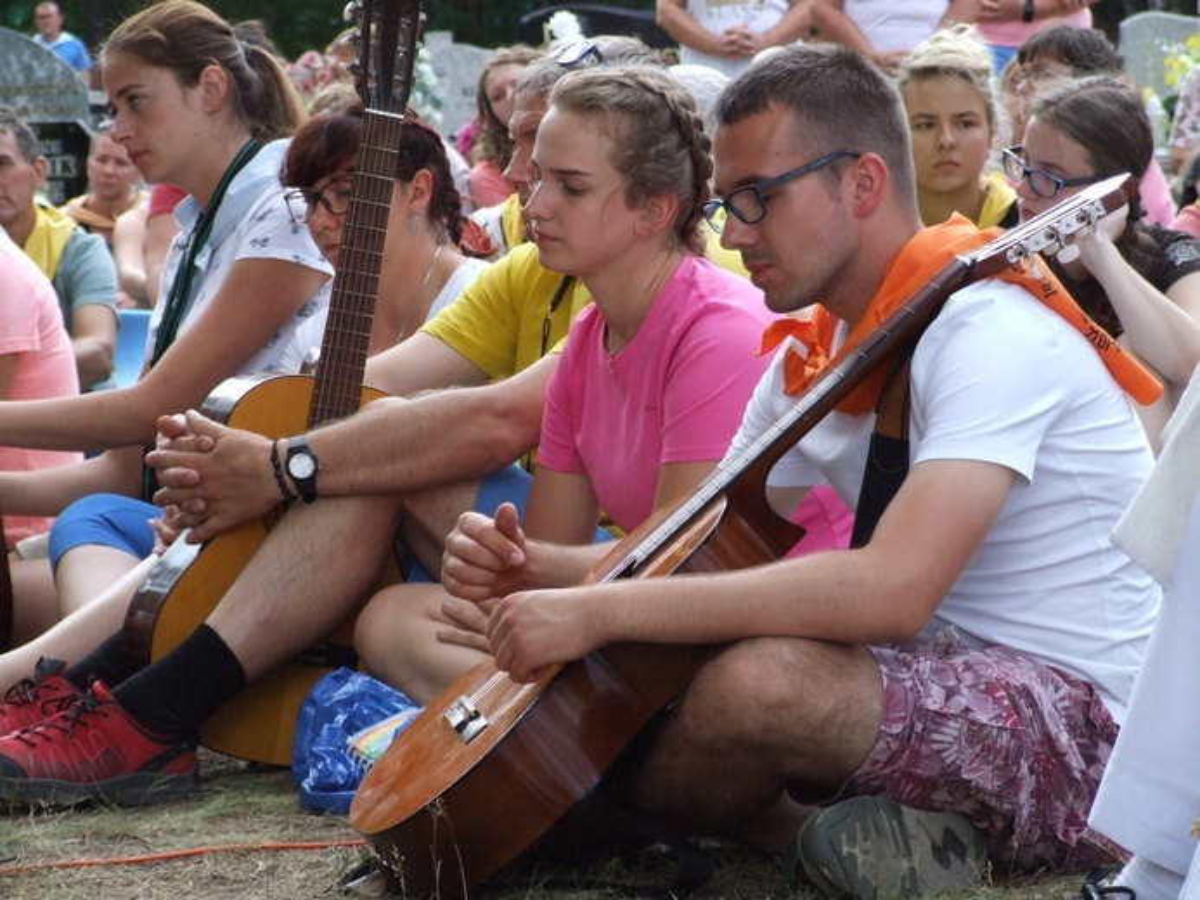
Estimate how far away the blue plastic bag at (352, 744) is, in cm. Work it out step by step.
Endpoints: (388, 685), (301, 809)
Real span ~ 31.8 cm
Apparent span = sqrt((388 - 301)**2 + (809 - 685)**2) = 151 px
Focal length ~ 3810 px
Depth = focal length * real span / apparent span = 3810 * 31.8 / 151 = 802.4 cm
